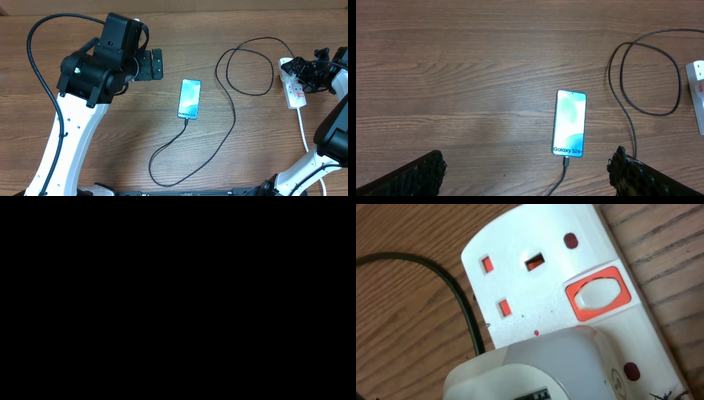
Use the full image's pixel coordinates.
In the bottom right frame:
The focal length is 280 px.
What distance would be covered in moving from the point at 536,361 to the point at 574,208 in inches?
2.58

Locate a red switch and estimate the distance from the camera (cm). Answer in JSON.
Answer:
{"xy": [596, 294], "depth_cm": 11.1}

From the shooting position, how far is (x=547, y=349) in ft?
0.281

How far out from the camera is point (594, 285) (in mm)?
112

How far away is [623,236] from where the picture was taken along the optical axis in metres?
0.129

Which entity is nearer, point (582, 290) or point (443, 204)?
point (582, 290)

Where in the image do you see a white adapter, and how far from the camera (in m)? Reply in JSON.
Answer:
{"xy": [529, 391], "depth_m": 0.084}

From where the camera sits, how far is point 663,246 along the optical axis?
122 millimetres

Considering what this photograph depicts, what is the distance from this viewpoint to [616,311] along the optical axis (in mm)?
109

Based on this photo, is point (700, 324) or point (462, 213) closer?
point (700, 324)

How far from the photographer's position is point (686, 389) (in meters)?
0.105

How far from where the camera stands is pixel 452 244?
0.175 meters

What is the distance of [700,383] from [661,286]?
4.2 cm

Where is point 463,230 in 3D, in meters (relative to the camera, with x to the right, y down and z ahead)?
(-0.040, -0.043, 0.171)

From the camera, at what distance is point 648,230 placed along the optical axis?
0.409 ft

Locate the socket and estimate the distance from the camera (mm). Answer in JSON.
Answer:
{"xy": [538, 242], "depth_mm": 120}

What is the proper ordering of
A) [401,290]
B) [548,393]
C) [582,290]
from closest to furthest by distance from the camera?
[548,393]
[582,290]
[401,290]

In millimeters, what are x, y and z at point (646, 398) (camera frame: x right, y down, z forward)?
(42, 35, 102)

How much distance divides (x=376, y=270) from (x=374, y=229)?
0.032m

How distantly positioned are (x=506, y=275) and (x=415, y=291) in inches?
3.69
